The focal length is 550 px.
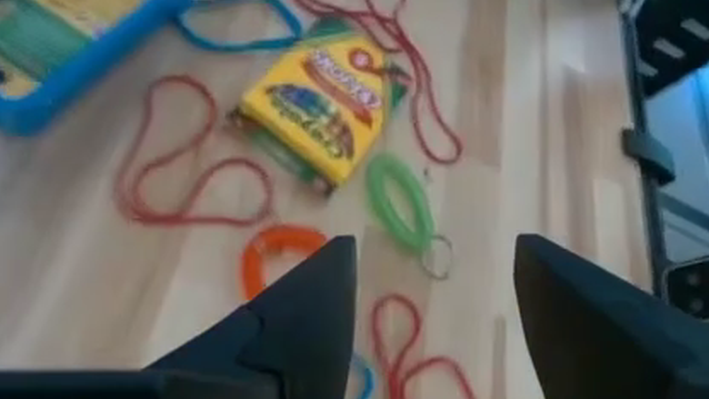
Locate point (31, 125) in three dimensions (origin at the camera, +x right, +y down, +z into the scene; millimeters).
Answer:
(-135, -31, 238)

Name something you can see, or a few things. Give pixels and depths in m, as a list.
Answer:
- packet [319, 108]: 0.314 m

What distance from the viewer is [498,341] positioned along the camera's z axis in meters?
0.317

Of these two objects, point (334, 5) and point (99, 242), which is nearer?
point (99, 242)

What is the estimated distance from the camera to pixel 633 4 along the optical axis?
1.774 ft

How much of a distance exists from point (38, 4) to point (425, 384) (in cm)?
26.3

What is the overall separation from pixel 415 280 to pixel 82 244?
0.165 m

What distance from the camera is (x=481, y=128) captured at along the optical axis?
0.380 metres

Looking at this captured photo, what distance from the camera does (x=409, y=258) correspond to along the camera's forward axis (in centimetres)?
31.3

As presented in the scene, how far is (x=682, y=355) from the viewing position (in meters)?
0.060

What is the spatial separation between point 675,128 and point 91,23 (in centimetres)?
225.5

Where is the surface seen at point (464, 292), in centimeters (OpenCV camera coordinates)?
(6.4, 5.3, 32.0)

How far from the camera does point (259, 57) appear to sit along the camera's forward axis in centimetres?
32.2

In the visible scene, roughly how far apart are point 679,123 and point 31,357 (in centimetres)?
235.4

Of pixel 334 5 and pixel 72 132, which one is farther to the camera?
pixel 334 5

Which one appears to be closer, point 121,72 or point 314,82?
point 121,72

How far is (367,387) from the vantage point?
0.273 m

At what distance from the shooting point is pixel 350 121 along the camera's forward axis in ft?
1.046
